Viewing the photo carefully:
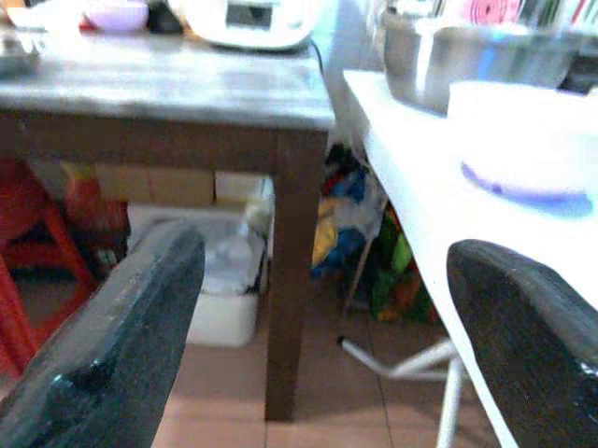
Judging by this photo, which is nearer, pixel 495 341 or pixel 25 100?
pixel 495 341

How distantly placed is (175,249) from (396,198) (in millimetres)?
265

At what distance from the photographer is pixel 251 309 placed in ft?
3.125

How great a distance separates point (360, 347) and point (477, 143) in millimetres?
881

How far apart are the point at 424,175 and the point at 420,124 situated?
16.2cm

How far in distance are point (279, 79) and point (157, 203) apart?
2.072 feet

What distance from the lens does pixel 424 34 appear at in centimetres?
44.0

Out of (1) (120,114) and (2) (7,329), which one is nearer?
(1) (120,114)

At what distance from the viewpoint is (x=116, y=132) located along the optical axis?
0.457 meters

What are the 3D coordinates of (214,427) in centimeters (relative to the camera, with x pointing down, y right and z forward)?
(46.0, -20.0, 84.3)

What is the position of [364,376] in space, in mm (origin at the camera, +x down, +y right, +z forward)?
(399, 161, 976)

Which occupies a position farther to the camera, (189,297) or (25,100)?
(25,100)

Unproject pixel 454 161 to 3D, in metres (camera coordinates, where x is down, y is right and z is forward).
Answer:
(-0.057, 0.140, 0.346)

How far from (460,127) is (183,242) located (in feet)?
0.856

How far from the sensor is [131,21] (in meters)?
0.824

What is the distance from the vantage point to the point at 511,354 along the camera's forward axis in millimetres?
74

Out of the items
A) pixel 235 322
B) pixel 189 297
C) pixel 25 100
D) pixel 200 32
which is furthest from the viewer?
pixel 235 322

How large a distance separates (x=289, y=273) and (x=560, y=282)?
0.534 metres

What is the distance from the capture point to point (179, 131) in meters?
0.459

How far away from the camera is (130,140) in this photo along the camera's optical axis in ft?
1.526

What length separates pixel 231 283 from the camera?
0.873 m

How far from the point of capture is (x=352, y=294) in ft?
3.642

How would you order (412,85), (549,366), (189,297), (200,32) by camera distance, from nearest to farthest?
(549,366)
(189,297)
(412,85)
(200,32)
